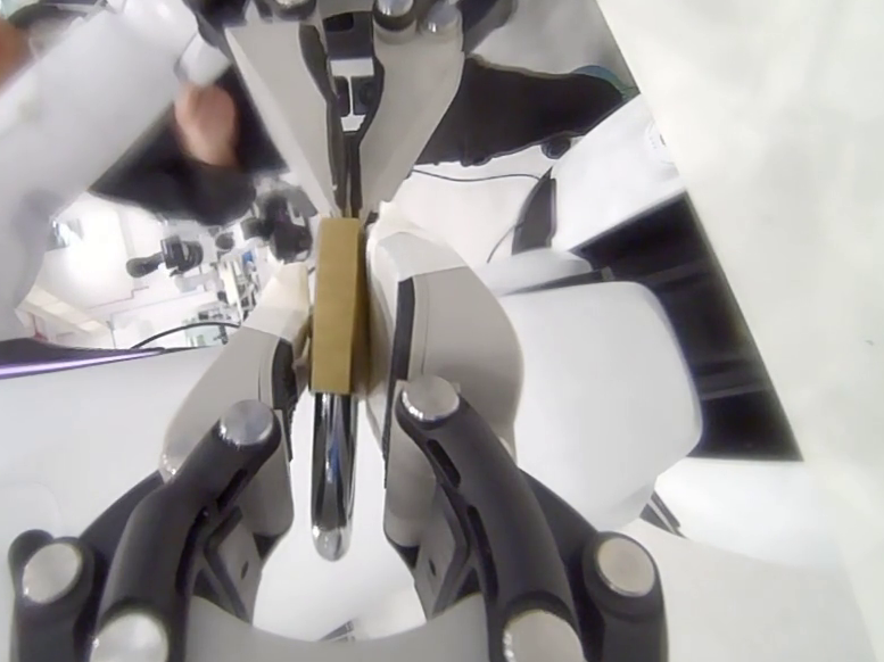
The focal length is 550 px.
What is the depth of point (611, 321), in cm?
41.0
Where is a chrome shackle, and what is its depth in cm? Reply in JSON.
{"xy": [330, 480], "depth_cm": 10.3}
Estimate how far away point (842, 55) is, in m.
0.221
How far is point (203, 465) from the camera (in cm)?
7.7
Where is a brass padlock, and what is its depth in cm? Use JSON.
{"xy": [339, 303], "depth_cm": 10.6}
